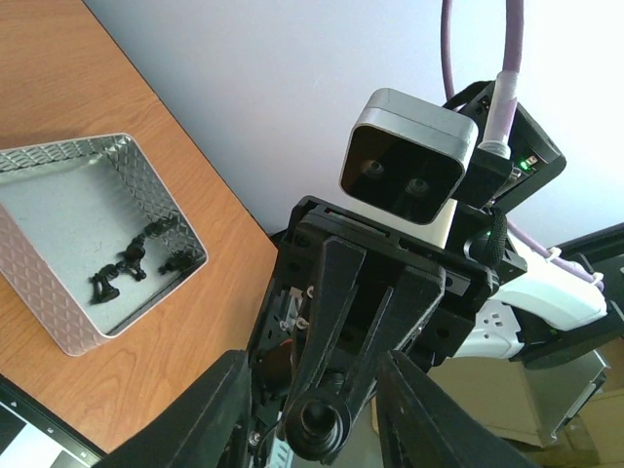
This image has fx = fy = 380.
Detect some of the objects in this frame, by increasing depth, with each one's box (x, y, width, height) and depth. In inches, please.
small black plastic part: [92, 264, 28, 39]; 14.1 in
gray plastic basket: [0, 134, 208, 222]; 14.7 in
small black plastic part: [117, 234, 30, 48]; 15.9 in
small black plastic part: [143, 216, 35, 22]; 17.7 in
small black plastic part: [159, 251, 36, 23]; 17.8 in

